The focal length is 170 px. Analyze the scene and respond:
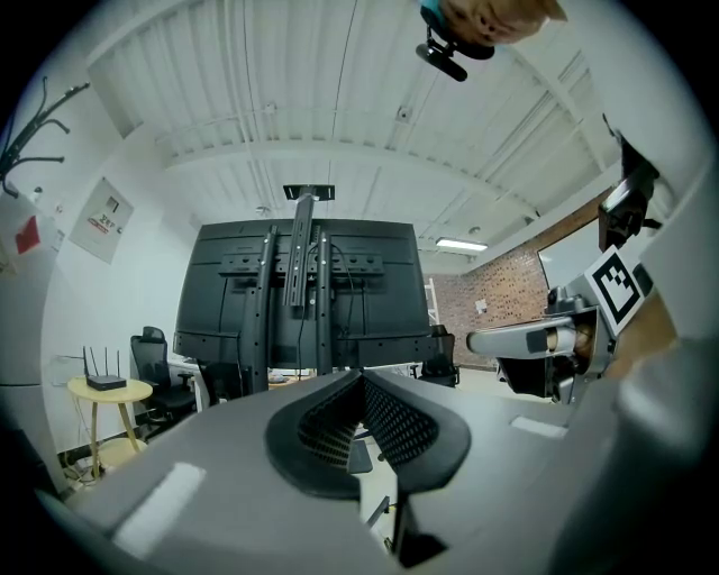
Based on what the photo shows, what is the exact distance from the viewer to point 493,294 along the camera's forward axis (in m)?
3.126

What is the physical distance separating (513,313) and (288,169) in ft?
14.383

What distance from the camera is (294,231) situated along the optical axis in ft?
2.122

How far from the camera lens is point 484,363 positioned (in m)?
3.150

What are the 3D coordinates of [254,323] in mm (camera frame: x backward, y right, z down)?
(-482, -330, 113)

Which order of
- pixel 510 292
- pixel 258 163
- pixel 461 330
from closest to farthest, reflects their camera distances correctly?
pixel 258 163, pixel 510 292, pixel 461 330

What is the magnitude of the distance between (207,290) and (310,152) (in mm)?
1530

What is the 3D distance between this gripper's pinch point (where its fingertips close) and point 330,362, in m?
0.425

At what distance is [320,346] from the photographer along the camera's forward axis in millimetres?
491

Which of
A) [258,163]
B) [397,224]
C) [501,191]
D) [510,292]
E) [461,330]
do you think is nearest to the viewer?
[397,224]

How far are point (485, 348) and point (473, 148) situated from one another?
234.1 cm

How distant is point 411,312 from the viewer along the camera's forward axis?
700mm

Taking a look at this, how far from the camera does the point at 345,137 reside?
53.15 inches

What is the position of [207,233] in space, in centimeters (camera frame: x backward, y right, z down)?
(-70.8, -81.4, -29.9)

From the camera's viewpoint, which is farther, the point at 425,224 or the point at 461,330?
the point at 461,330

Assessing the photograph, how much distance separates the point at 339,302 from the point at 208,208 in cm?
281.8

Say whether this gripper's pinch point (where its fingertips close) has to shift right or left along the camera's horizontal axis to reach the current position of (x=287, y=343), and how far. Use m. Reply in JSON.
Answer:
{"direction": "left", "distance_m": 0.264}

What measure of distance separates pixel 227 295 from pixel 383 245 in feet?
2.413

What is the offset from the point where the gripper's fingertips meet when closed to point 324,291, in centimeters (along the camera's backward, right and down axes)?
(-43.4, -12.1, -4.4)

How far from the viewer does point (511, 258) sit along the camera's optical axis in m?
2.677

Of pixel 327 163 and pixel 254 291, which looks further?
pixel 327 163

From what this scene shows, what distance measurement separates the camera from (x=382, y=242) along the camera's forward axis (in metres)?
0.796

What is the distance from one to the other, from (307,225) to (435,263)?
362.7 centimetres

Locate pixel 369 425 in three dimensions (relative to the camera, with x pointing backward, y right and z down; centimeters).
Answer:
(-9.3, 0.7, 8.9)

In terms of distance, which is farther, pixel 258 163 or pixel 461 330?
pixel 461 330

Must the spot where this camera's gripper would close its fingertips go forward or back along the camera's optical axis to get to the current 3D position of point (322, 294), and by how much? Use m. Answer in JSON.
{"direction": "forward", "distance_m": 0.431}

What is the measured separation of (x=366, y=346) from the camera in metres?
0.612
